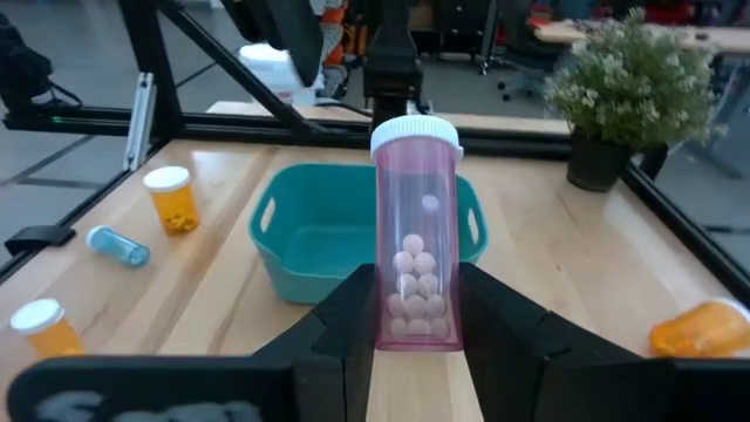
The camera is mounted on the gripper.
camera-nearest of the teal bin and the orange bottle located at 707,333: orange bottle
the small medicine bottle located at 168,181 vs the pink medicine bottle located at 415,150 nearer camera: pink medicine bottle
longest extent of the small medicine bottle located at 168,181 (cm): 7.4
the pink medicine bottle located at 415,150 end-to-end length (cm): 6.2
